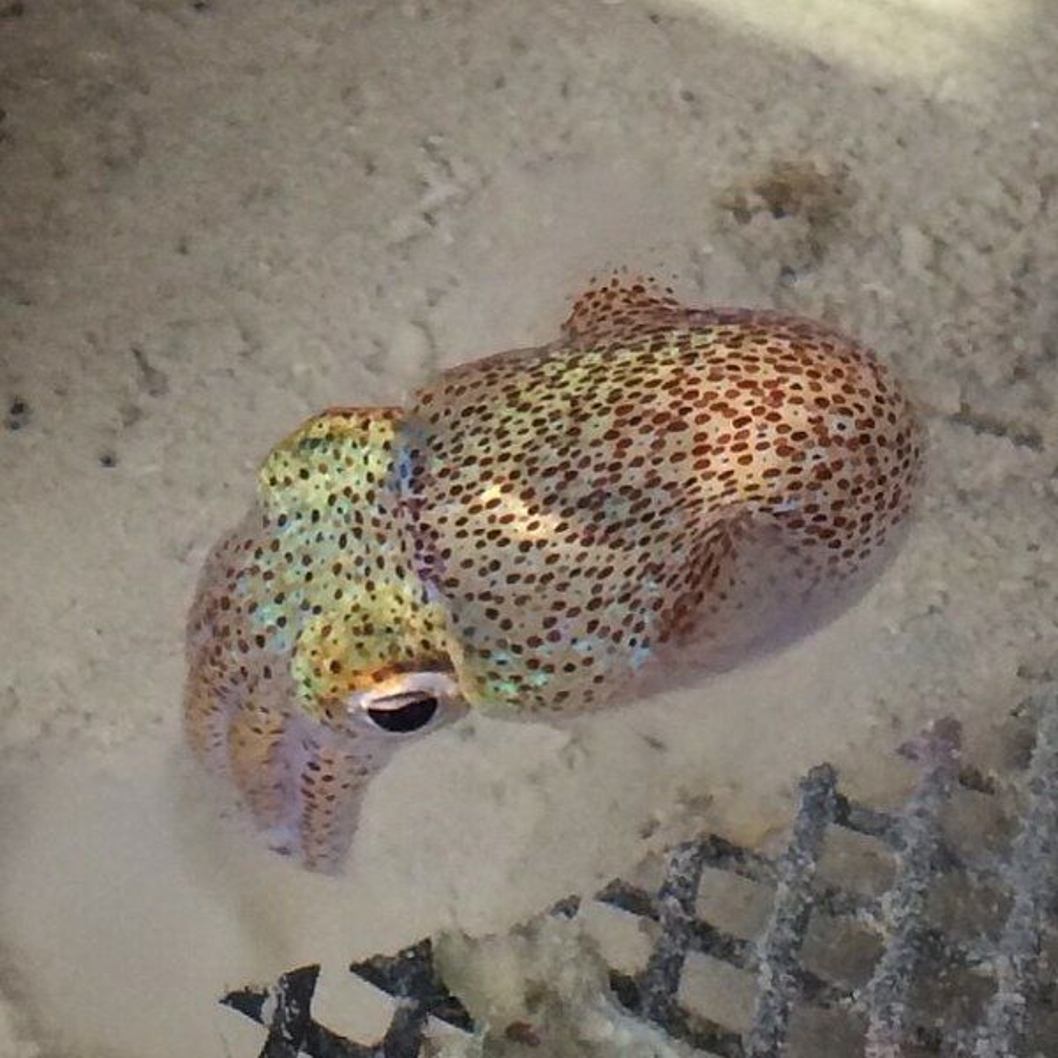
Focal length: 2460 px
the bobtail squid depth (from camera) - 13.0 centimetres
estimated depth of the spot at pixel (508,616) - 13.1 centimetres
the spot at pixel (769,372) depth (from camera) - 13.4 centimetres
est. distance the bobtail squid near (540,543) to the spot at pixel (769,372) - 1.6 centimetres
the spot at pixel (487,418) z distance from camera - 13.3 centimetres
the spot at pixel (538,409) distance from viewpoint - 13.2 centimetres
